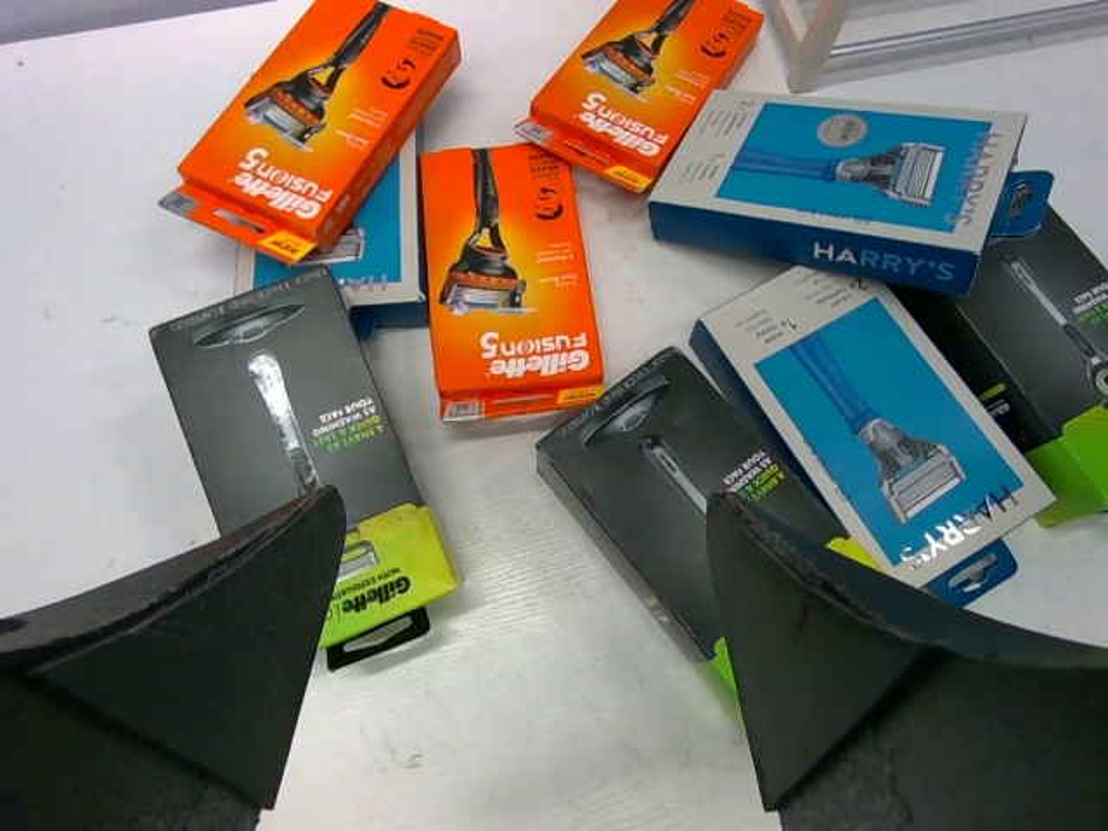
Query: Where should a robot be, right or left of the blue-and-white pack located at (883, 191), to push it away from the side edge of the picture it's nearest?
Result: right
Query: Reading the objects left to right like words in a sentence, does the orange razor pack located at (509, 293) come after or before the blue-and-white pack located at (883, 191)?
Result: before
